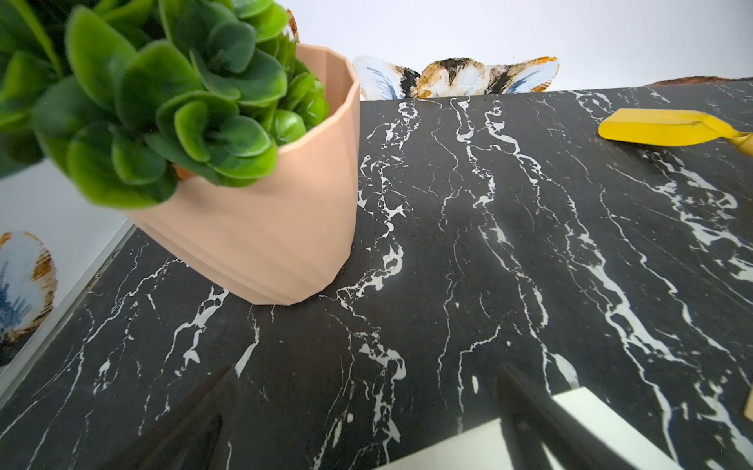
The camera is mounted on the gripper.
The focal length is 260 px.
Q: Right or left: which way to slide the gripper toward the peach pot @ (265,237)?
Options: right | left
A: left
Q: Quick check: fingertips to the peach pot, along the approach axis, how far?
Options: 23 mm | 42 mm | 76 mm
A: 42 mm
Q: In this wrist-cam shot, should you move up or down to point straight at the peach pot?
Options: down | up
A: up
